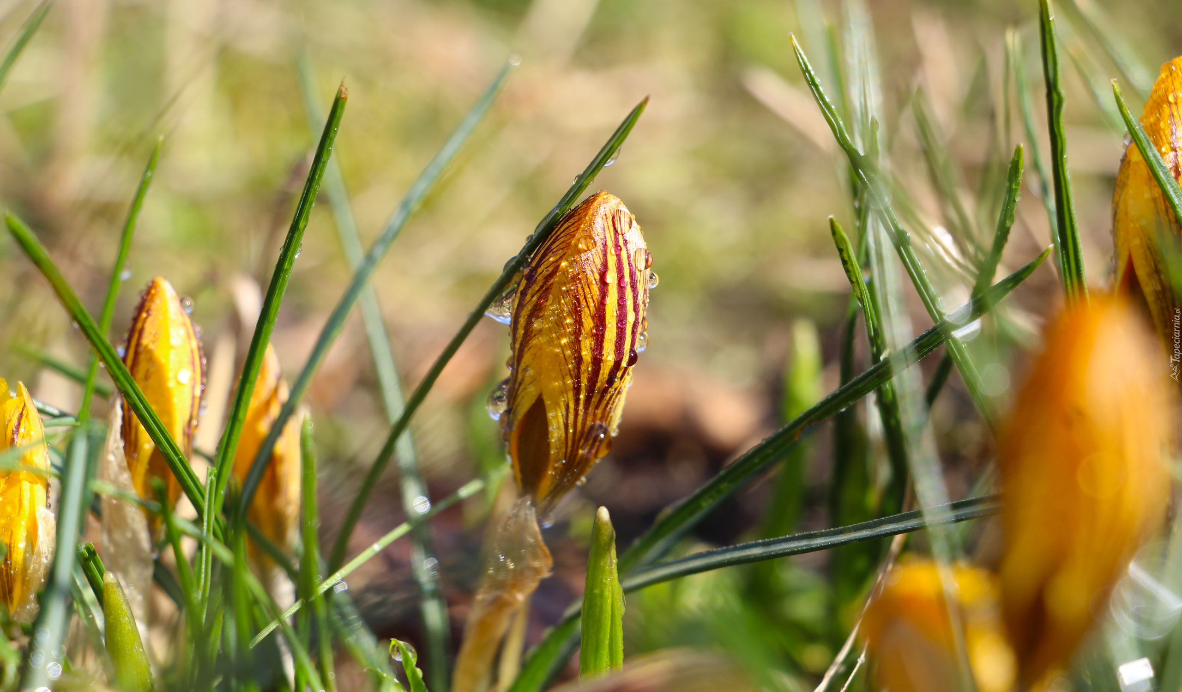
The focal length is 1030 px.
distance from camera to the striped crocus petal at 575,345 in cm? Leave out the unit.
8.3
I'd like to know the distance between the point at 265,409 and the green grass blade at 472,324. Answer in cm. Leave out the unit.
2.6
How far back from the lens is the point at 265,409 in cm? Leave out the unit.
10.1
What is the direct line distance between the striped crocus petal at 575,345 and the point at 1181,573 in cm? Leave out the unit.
5.4
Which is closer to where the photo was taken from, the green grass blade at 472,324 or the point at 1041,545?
point at 1041,545
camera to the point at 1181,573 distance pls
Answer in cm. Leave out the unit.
8.6
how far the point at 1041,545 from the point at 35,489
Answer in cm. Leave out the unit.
7.4
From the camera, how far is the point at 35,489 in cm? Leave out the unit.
8.2
